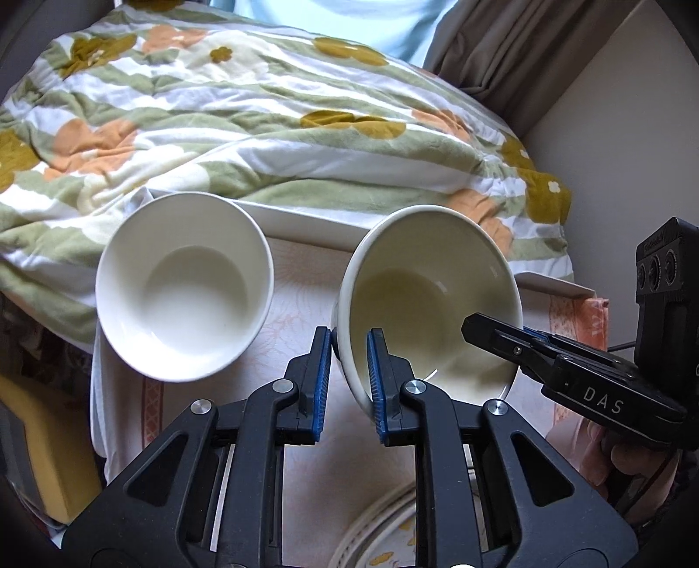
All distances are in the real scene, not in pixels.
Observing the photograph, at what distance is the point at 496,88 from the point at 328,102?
91.9cm

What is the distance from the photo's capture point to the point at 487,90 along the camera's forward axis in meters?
0.918

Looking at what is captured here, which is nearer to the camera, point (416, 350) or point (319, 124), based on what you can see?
point (416, 350)

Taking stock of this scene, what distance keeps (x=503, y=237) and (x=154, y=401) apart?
73.7 cm

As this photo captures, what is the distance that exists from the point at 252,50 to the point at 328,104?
30.7 cm

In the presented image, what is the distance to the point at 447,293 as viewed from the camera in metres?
0.164

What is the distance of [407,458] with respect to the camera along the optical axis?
0.179 meters

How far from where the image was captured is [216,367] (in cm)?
11.9

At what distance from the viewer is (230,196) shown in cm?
39.9

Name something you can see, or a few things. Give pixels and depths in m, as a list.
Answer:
- white bowl (183, 288): 0.169 m

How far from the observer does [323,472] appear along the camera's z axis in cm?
15.6

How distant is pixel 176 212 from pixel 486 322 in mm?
202

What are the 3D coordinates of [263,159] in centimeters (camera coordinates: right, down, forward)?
(-14.7, -18.4, 41.8)

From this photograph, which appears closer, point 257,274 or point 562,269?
point 257,274

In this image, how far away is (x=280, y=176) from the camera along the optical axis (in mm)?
439

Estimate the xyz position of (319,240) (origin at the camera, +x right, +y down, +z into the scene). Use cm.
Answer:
(-2.4, -2.1, 21.3)

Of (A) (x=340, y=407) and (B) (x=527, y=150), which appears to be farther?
(B) (x=527, y=150)

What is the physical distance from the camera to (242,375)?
0.167m
